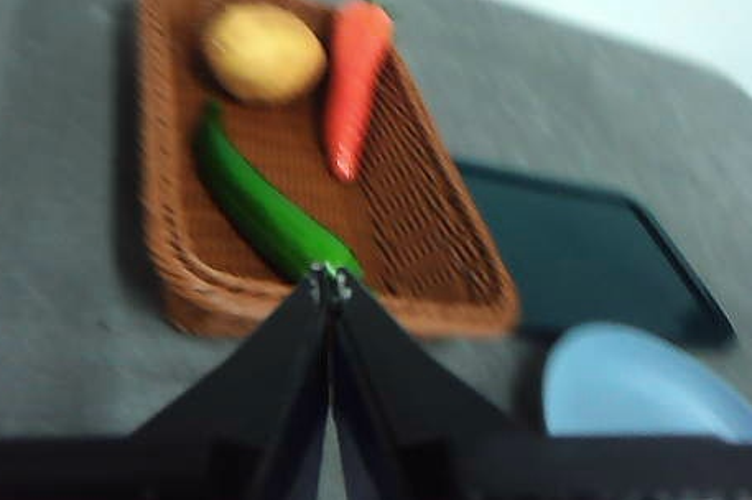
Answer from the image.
Suppose the gripper picks items starting from the bottom of the frame and working up. Which of the orange carrot or the green pepper located at (x=264, y=206) does it pick first? -> The green pepper.
Does dragging the tan potato leftward take it away from the middle of the image? -> Yes.
